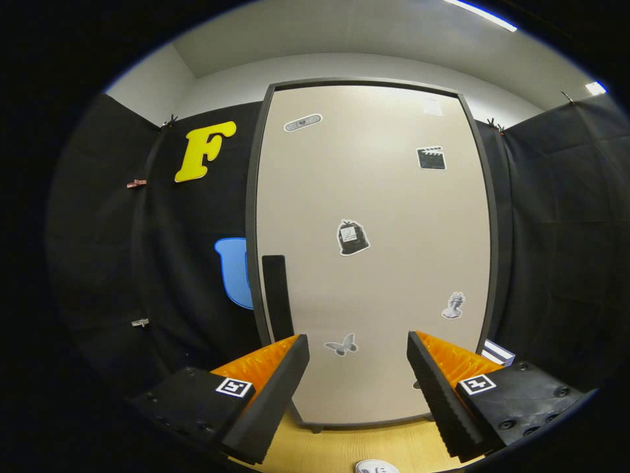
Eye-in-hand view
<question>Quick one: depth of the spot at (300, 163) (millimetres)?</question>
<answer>Approximately 269 mm</answer>
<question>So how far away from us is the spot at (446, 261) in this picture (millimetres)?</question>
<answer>Approximately 245 mm</answer>
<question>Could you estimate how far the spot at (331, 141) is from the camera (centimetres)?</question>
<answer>Approximately 26.7 cm</answer>
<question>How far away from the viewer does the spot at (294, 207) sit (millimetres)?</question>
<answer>Approximately 268 mm</answer>
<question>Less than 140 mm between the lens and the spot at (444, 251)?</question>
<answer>No</answer>
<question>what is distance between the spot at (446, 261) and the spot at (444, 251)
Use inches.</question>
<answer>Approximately 0.7 in</answer>
